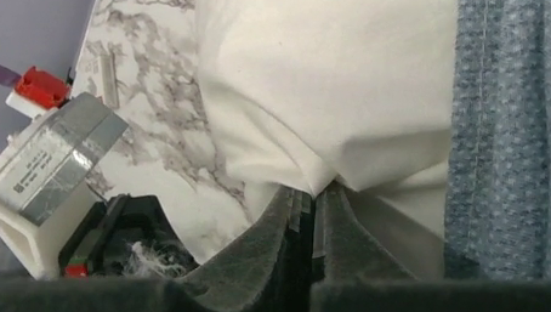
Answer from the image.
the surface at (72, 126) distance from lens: 20 centimetres
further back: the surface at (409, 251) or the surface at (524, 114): the surface at (409, 251)
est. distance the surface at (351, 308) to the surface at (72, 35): 67 centimetres
